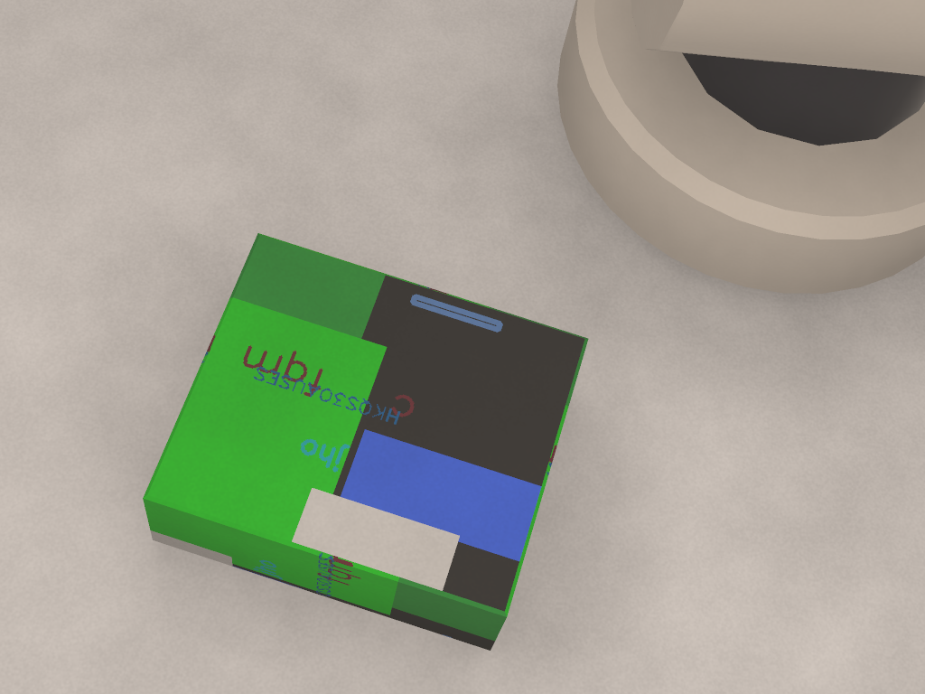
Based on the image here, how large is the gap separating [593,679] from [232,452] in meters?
0.095

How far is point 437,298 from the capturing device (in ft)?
1.088

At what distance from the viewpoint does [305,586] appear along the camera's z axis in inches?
12.74

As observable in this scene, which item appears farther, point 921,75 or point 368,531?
point 921,75

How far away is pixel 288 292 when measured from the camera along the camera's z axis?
12.91 inches

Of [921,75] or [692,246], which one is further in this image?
[692,246]

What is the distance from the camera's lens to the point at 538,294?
0.368 m

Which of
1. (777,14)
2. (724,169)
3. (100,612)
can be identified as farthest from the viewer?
(724,169)

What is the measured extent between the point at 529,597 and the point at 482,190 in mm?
110

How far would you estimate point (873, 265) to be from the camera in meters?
0.364

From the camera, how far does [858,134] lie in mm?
354

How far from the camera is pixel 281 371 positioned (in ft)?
1.046

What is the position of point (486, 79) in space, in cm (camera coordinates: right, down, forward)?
(0.7, -7.3, 39.6)

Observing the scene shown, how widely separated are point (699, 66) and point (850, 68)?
0.137 ft

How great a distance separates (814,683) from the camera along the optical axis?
33.0 cm

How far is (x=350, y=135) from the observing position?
38.3 cm

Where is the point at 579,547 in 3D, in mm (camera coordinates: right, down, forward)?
(27, 47, 339)

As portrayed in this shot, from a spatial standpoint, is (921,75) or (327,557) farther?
(921,75)

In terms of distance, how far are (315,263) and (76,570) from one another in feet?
0.285

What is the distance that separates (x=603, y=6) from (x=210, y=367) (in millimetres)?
137

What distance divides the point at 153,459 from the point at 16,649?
5.2 centimetres

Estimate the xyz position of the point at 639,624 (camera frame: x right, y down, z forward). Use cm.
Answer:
(4.0, 6.3, 33.2)

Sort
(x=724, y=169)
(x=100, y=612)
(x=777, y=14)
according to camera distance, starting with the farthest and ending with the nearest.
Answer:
(x=724, y=169) → (x=100, y=612) → (x=777, y=14)
